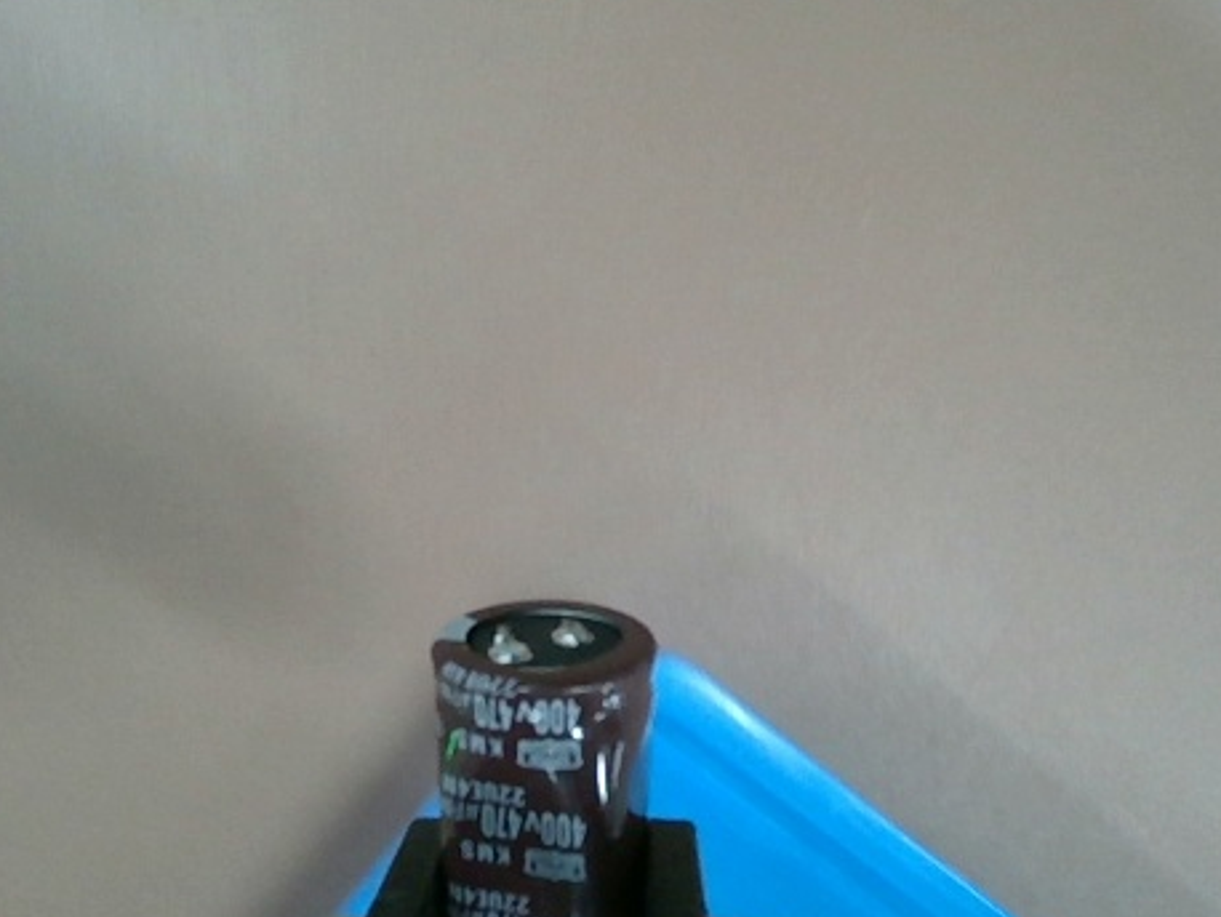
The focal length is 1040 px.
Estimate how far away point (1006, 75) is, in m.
0.30
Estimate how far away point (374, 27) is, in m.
0.28
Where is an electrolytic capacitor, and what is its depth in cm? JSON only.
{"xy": [539, 838], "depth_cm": 13.3}
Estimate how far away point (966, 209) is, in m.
0.30
